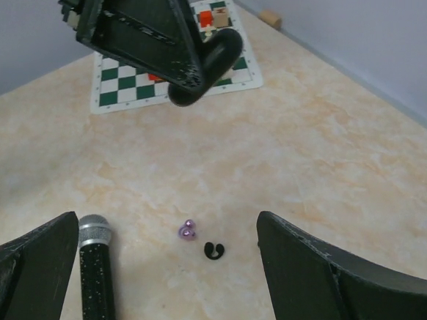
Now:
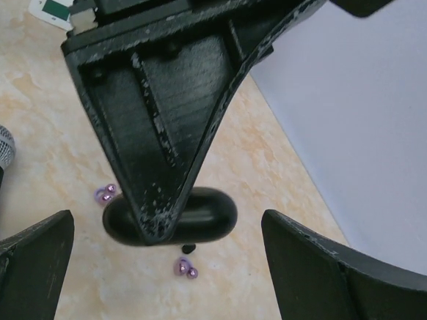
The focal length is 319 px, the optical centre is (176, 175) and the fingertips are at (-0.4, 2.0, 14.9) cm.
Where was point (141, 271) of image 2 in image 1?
[235, 283]
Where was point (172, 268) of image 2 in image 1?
[261, 273]
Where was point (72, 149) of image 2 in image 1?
[151, 203]
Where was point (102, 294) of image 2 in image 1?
[207, 312]
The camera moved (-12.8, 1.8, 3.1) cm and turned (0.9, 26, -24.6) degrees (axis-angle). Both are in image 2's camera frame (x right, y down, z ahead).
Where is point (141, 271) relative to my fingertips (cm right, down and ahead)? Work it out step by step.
Same point in image 1: (235, 283)
Lens distortion: small
Without the rotation = (235, 283) rotated by (-0.9, -26, 24.6) degrees = (36, 278)
Parallax in x = 36 - 141 = -105 px
Pixels from centre = 36 - 176 = -140 px
Depth = (focal length * move right - pixels from centre * move ahead) / parallax = (319 * (-12.8) - (-140) * 3.1) / (-105) = (-4083.2 - (-434)) / (-105) = -3649.2 / (-105) = 34.8 cm
Right of the camera = (x - centre x) * depth / focal length = (141 - 176) * 34.8 / 319 = -3.8 cm
Down from the camera = (y - centre y) * depth / focal length = (271 - 175) * 34.8 / 319 = 10.5 cm
Offset = (right, down, depth) - fingertips = (-3.8, 10.5, 34.8) - (-0.4, 2.0, 14.9) = (-3.4, 8.5, 19.9) cm
Between the fingers? no
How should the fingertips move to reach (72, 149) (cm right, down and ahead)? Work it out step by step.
Same point in image 1: (151, 203)
Lens distortion: small
Without the rotation = (151, 203) rotated by (-0.9, -26, 24.6) degrees = (-20, 163)
Parallax in x = -20 - 72 = -92 px
Pixels from centre = -20 - 176 = -196 px
Depth = (focal length * move right - pixels from centre * move ahead) / parallax = (319 * (-12.8) - (-196) * 3.1) / (-92) = (-4083.2 - (-607.6)) / (-92) = -3475.6 / (-92) = 37.8 cm
Right of the camera ≈ -12.4 cm
Down from the camera ≈ -3.2 cm
Offset = (right, down, depth) - fingertips = (-12.4, -3.2, 37.8) - (-0.4, 2.0, 14.9) = (-12.0, -5.2, 22.9) cm
Between the fingers? no
